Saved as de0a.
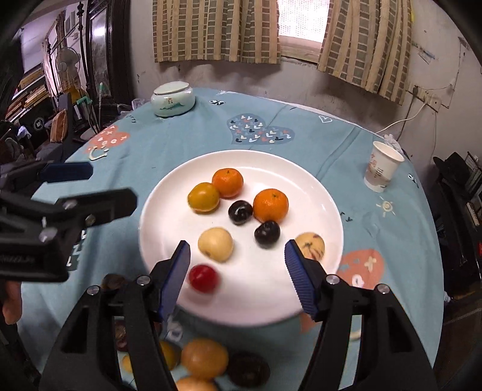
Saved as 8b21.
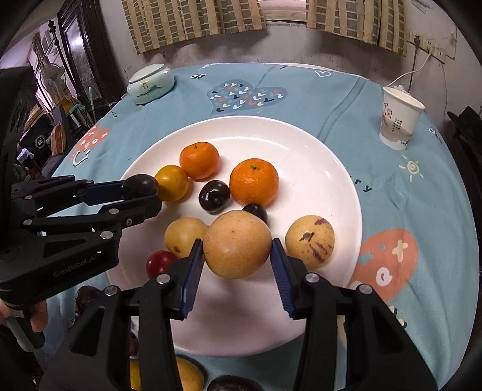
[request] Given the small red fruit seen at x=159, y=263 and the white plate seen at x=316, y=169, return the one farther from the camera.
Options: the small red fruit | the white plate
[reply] the white plate
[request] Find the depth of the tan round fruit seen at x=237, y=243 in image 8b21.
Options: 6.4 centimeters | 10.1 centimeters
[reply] 10.1 centimeters
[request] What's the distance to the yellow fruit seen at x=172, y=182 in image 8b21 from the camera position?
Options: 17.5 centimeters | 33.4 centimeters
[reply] 17.5 centimeters
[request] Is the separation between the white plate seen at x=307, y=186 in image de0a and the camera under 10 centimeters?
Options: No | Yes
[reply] No
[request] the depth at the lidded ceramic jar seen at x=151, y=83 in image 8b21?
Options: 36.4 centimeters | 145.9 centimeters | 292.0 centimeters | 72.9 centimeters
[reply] 36.4 centimeters
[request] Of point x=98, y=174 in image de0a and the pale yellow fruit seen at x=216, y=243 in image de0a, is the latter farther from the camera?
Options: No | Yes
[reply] No
